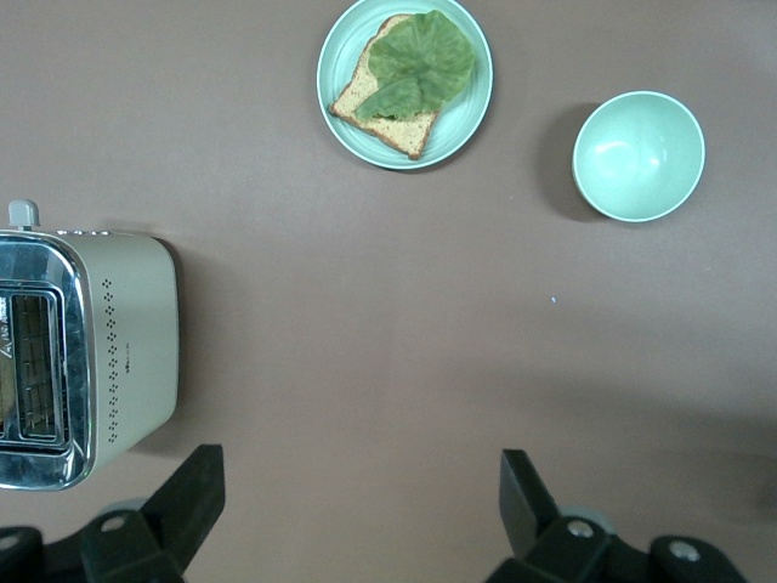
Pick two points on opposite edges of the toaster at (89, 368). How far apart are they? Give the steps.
True size ~ 24.3 cm
Endpoints: (89, 231), (89, 474)
Size in the image = 474 - 231 = 243 px
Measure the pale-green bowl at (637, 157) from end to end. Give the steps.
True size ~ 13.3 cm
Endpoints: (573, 156), (704, 156)
Size in the image = 704 - 573 = 131 px
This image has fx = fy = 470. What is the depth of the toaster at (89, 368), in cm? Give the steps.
Depth = focal length * true size / size in the image = 470 * 24.3 / 243 = 47.0 cm
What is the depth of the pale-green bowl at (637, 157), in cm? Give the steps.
Depth = focal length * true size / size in the image = 470 * 13.3 / 131 = 47.7 cm
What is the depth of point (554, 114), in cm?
54.5
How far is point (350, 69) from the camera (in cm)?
54.1
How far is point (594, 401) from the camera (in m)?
0.577
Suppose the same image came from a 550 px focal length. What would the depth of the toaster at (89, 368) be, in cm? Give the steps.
Depth = focal length * true size / size in the image = 550 * 24.3 / 243 = 55.0 cm
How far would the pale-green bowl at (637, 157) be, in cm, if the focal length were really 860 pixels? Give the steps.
Depth = focal length * true size / size in the image = 860 * 13.3 / 131 = 87.3 cm
